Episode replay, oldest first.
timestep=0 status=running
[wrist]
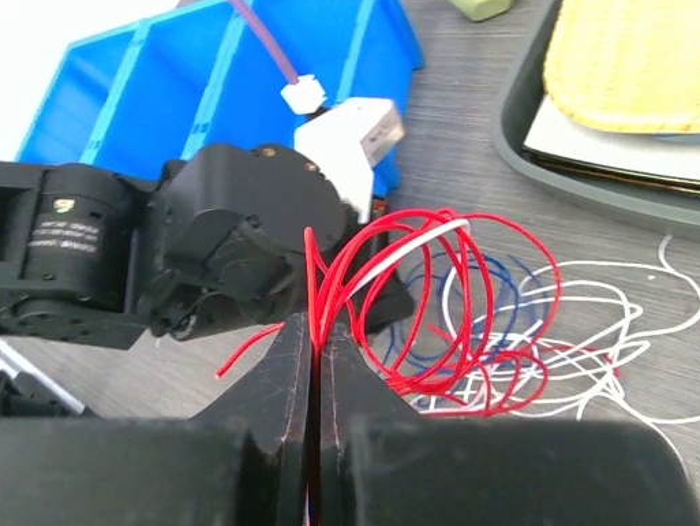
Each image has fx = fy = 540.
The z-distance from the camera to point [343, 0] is 51 cm.
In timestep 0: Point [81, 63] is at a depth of 67 cm.
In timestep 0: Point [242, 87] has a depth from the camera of 50 cm.
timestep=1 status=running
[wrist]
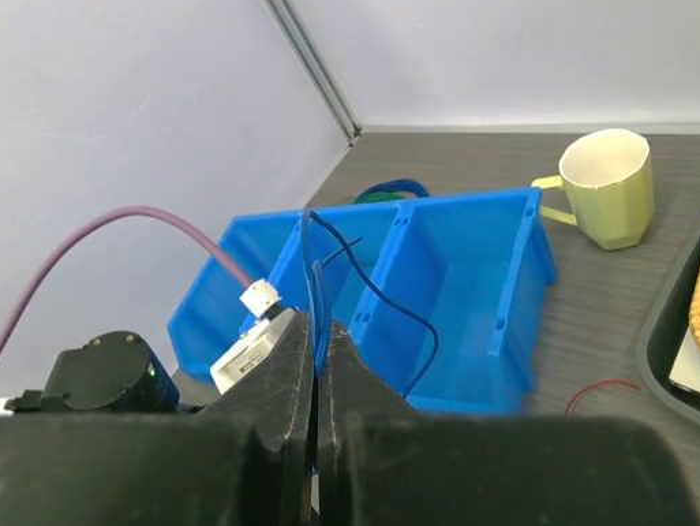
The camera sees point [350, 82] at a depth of 99 cm.
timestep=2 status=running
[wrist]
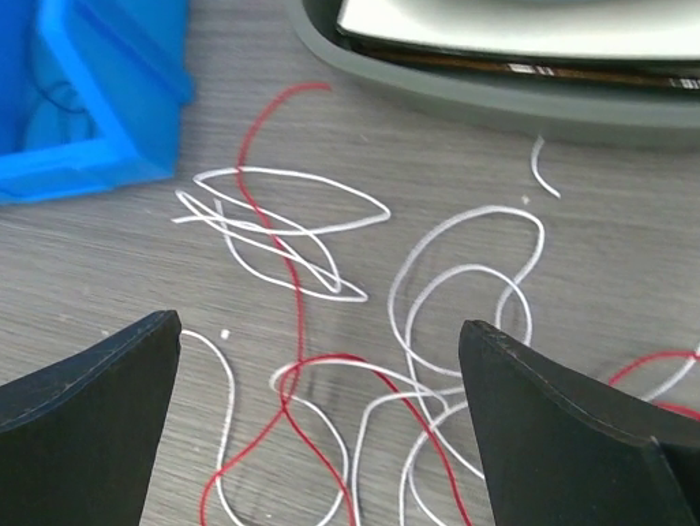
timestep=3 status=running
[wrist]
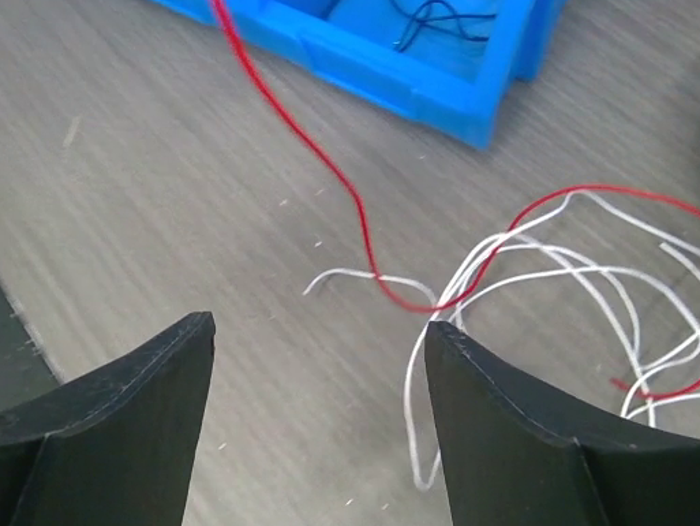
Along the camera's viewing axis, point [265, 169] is 33 cm out.
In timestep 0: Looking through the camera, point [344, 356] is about 11 cm away.
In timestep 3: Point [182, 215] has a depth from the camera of 33 cm.
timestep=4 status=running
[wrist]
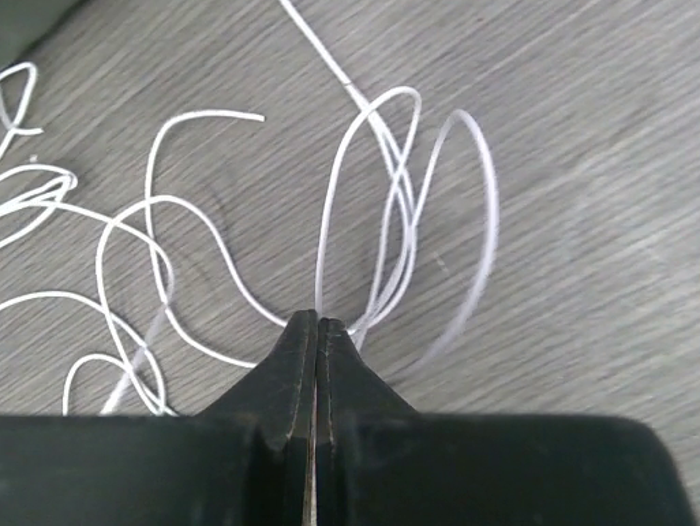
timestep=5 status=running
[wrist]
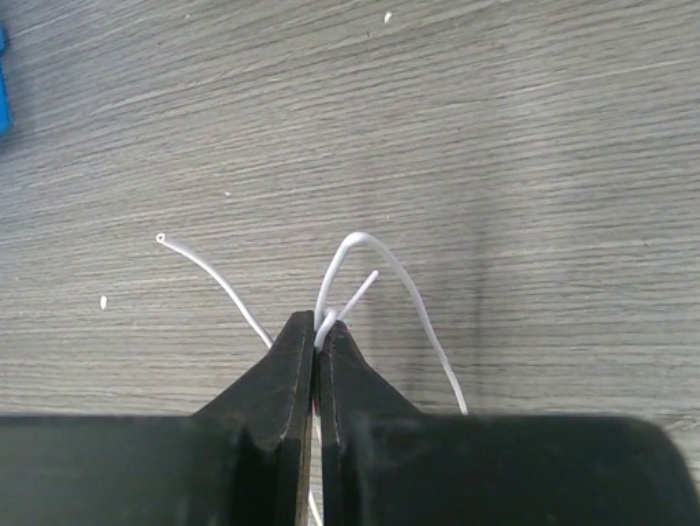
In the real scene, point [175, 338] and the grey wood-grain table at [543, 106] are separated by 17 cm, point to point.
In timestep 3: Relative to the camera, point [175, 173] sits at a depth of 34 cm.
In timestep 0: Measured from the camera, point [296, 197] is 23 cm away.
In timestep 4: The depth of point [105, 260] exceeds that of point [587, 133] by 4 cm.
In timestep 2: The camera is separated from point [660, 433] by 7 cm.
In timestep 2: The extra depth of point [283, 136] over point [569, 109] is 10 cm.
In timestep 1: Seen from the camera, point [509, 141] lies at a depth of 80 cm.
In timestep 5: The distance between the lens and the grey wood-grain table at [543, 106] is 17 cm.
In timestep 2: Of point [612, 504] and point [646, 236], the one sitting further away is point [646, 236].
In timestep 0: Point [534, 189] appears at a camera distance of 43 cm.
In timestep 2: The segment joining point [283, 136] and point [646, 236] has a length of 20 cm.
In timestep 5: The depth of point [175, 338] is 22 cm.
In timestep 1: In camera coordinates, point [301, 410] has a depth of 8 cm.
